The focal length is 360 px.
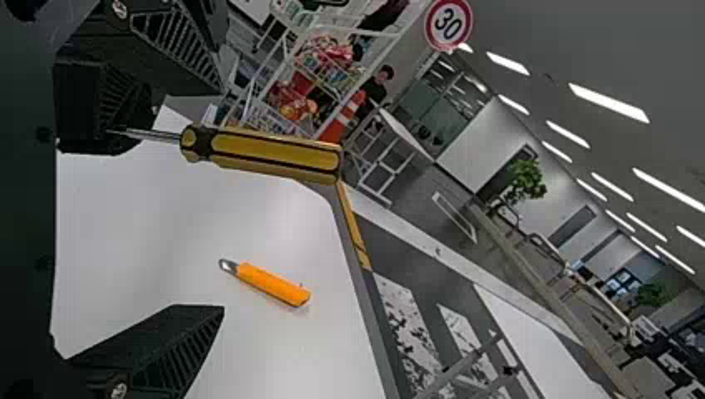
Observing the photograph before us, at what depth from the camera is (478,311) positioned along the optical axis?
11.222 ft

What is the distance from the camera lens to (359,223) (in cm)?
312.4

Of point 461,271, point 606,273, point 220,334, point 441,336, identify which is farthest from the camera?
point 606,273

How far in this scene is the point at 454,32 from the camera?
113.55 inches

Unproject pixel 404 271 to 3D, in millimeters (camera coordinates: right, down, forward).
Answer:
(385, 611, 2982)

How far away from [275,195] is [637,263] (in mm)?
9189

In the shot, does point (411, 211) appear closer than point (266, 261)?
No

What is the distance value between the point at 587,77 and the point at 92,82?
5454 millimetres

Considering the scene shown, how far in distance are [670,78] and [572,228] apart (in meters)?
4.840

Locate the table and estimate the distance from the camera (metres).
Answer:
(142,216), 0.500 metres

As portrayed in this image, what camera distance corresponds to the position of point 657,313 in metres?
7.700

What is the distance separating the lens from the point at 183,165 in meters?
0.662

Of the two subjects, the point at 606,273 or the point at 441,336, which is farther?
the point at 606,273

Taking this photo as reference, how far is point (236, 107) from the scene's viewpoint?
2.116 metres

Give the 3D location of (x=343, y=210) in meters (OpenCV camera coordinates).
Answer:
(-0.128, 0.107, 3.116)

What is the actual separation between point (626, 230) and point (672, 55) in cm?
558.4

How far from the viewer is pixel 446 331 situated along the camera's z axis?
8.672 feet

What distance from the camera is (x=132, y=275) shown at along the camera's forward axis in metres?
0.421
